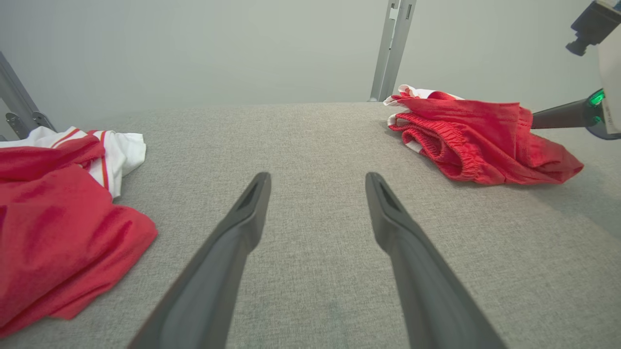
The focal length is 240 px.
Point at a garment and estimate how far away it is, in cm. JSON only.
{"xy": [471, 134], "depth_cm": 24.5}
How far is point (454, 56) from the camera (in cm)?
71.7
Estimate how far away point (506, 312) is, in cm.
16.0
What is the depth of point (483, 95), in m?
0.810
